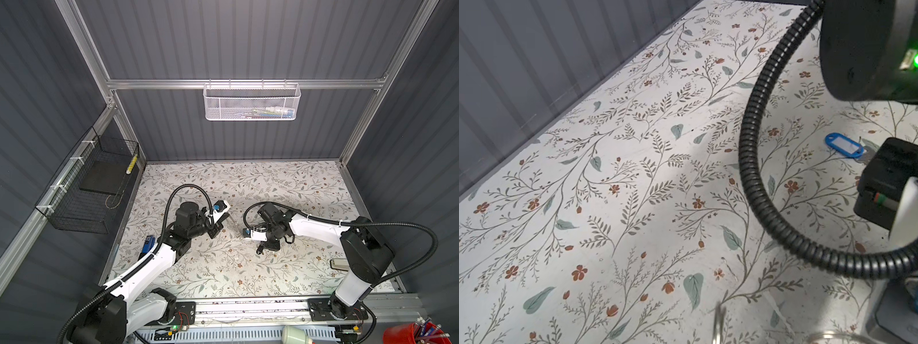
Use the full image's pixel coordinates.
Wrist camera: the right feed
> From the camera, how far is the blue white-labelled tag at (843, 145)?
about 37.2 cm
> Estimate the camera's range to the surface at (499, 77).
about 50.3 cm
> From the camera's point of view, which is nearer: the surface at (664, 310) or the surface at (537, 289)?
the surface at (664, 310)
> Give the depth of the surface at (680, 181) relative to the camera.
about 39.4 cm
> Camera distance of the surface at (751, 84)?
about 49.8 cm
